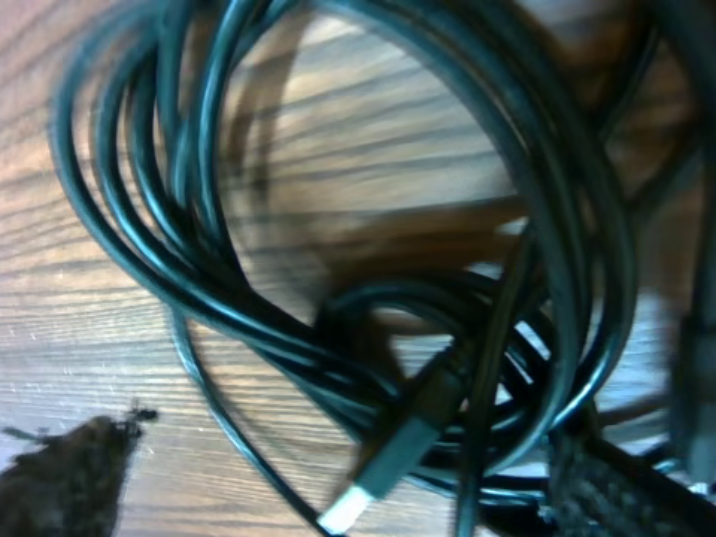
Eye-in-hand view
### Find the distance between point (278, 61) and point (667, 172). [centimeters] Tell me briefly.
The distance from point (278, 61) to point (667, 172) is 7.8 centimeters.

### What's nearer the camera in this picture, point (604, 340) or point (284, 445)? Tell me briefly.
Of point (604, 340) and point (284, 445), the one in front from the camera's view is point (604, 340).

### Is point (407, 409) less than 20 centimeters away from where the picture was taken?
Yes

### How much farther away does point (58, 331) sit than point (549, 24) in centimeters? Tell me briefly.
Point (58, 331) is more remote from the camera than point (549, 24) by 10.3 centimeters.

